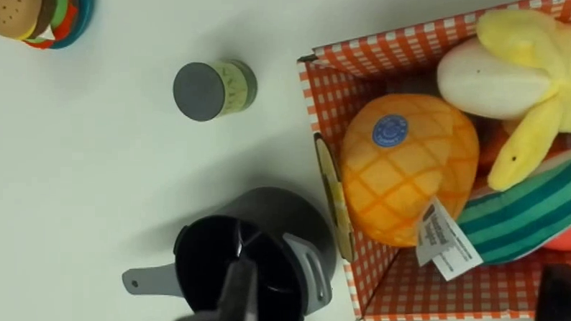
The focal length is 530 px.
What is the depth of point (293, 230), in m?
0.39
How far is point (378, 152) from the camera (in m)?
0.32
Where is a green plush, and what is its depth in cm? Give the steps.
Pixel: (512, 219)
Edge pixels: (528, 178), (556, 236)
Apparent size = sqrt((556 - 528)^2 + (236 - 178)^2) = 64 px
Actual size ≈ 3.7 cm
Depth = focal length * actual size / apparent size = 530 * 3.7 / 64 = 30.6 cm
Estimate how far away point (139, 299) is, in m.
0.56
